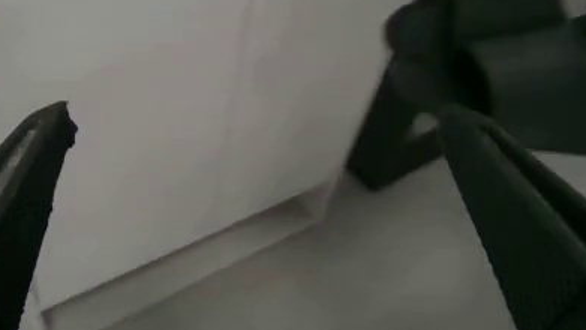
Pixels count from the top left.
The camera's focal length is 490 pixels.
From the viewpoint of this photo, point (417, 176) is 0.97 metres away.
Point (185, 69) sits 0.38 metres from the camera.
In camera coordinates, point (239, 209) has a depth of 0.60 metres.
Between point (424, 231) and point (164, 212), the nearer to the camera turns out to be point (164, 212).
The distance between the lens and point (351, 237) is 0.85 metres.
